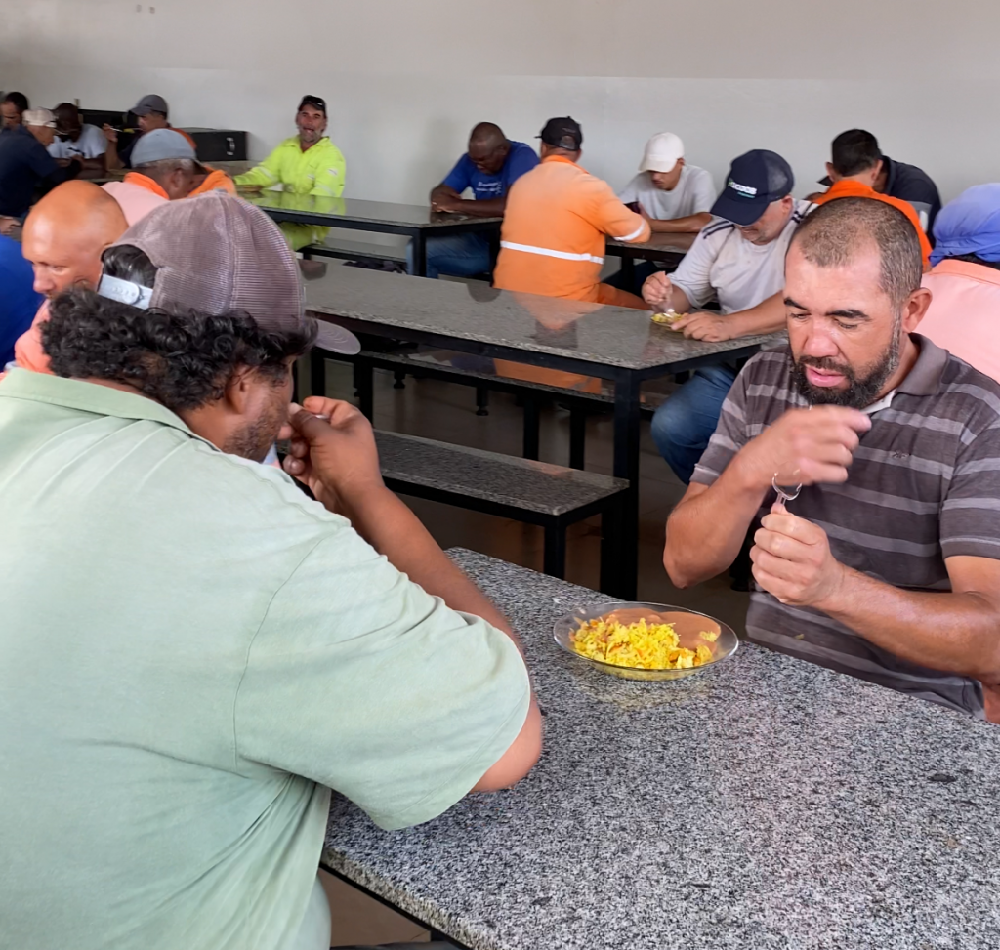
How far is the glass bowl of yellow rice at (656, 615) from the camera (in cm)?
146.8
